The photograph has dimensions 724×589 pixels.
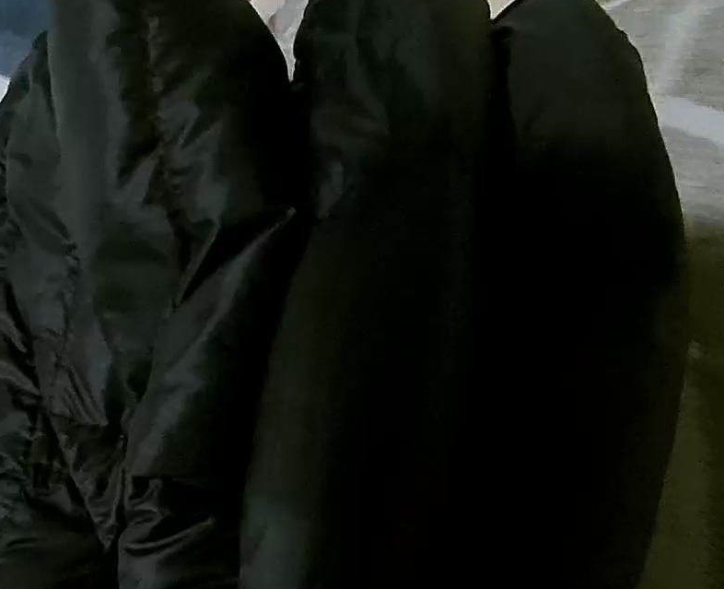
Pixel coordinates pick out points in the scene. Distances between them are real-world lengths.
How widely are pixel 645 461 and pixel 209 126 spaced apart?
0.09 m

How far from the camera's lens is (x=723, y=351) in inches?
3.83

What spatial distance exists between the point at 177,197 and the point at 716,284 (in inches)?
4.13

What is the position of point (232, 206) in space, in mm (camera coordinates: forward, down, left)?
(79, -13, 18)

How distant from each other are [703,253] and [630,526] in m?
0.06

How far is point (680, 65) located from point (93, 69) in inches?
5.50

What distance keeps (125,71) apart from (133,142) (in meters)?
0.01

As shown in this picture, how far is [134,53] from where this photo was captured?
3.38 inches

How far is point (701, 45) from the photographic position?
0.12m

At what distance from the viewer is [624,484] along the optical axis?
0.09m

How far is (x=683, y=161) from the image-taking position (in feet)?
0.39

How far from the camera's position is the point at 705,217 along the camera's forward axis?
0.11m

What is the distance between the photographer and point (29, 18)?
0.49 meters

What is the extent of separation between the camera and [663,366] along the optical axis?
8.8 centimetres

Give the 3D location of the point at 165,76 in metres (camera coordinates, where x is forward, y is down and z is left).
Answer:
(0.086, -0.037, 0.031)

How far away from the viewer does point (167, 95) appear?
0.09 meters

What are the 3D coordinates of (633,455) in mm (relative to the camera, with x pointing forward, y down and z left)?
(86, 25, -47)
